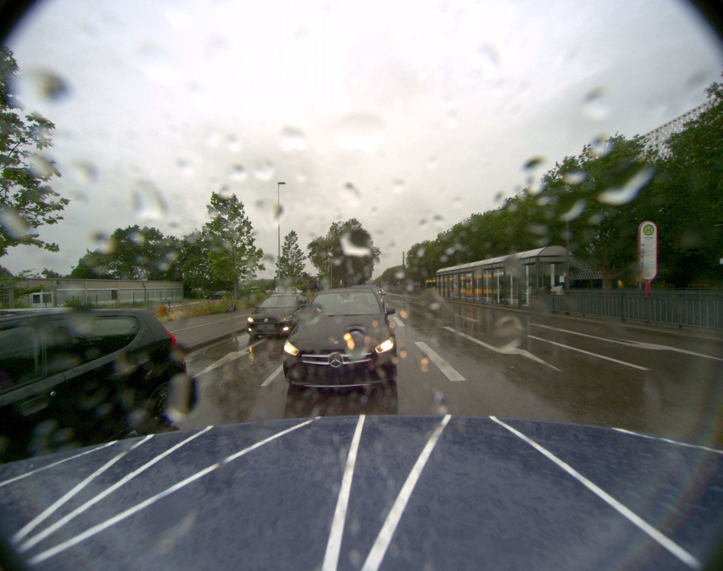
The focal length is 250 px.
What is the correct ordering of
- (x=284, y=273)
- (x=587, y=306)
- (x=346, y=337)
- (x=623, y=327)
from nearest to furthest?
1. (x=346, y=337)
2. (x=623, y=327)
3. (x=587, y=306)
4. (x=284, y=273)

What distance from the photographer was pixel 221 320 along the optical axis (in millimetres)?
12612

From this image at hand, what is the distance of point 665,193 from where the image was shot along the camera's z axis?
22071 millimetres

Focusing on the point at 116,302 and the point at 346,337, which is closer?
the point at 346,337

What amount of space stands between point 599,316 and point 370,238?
58.5 meters

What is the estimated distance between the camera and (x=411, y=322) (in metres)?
11.2

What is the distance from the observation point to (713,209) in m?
18.7

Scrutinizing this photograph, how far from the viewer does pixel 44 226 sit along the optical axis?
7.71 metres

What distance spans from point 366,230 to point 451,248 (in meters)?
21.9

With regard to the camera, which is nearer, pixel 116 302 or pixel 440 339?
pixel 440 339

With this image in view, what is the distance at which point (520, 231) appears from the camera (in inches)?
1427

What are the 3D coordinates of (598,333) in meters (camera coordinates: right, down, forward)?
(7.26, 1.39, 7.82)

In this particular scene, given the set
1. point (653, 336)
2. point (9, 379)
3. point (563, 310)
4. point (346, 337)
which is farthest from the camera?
point (563, 310)

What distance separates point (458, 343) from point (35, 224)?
12.9 meters

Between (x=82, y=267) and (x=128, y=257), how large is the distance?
1273cm

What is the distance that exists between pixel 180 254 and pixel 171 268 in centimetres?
350

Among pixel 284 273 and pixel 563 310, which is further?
pixel 284 273

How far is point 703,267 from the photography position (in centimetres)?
3639

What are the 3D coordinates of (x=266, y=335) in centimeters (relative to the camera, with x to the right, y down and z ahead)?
(-298, 145, 787)

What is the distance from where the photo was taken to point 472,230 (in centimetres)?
5948

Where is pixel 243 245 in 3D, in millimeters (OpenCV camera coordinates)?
(-9146, -3284, 19490)

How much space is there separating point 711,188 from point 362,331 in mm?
34733

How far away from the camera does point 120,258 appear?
5667 centimetres
